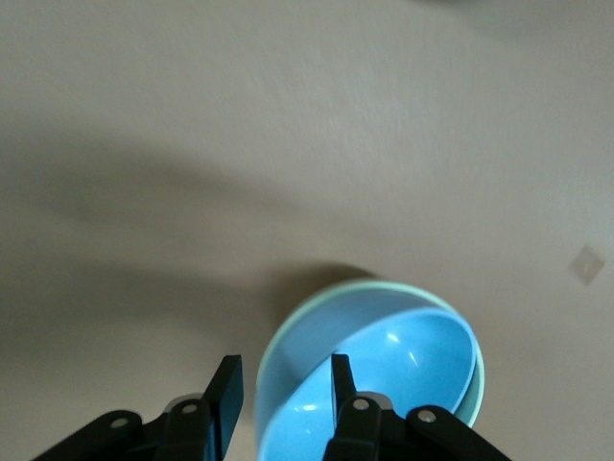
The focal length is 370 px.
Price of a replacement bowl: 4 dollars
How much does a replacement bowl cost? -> 4 dollars
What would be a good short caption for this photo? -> Gripper reaching for nested bowls
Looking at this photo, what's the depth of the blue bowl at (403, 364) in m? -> 0.254 meters
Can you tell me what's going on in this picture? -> A black two-fingered gripper is positioned over a blue bowl nested inside another bowl with a pale green rim, on a plain light-coloured surface.
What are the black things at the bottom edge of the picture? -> Gripper fingers
